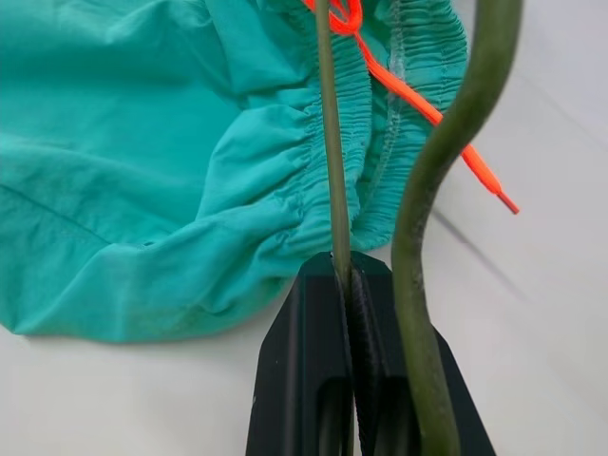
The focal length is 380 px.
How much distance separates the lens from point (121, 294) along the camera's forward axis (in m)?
0.127

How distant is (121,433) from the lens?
0.410ft

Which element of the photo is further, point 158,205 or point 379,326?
point 158,205

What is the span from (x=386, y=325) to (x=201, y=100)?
0.134 meters

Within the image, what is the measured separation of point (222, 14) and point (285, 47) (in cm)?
2.8

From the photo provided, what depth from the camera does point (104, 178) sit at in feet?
0.456

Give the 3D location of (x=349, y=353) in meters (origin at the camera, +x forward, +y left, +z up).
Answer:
(0.061, -0.008, -0.020)

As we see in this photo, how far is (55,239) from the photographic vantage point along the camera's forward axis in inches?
5.36

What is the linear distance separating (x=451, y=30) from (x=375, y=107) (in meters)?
0.042

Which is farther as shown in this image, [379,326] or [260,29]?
[260,29]

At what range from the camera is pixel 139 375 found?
0.430 ft

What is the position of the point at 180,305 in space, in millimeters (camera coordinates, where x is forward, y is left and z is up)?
(126, 41, -26)

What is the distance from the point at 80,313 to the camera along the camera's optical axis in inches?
5.09

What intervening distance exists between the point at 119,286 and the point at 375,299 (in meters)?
0.095

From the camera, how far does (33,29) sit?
15.7cm

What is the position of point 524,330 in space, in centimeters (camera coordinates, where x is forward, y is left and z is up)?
(17.3, -10.3, -4.7)

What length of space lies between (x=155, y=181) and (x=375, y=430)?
117 mm

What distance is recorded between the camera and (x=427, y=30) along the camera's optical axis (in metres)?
0.147

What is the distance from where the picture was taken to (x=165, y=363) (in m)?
0.133

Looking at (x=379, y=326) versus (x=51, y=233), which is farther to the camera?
(x=51, y=233)

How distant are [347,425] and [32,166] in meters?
0.138
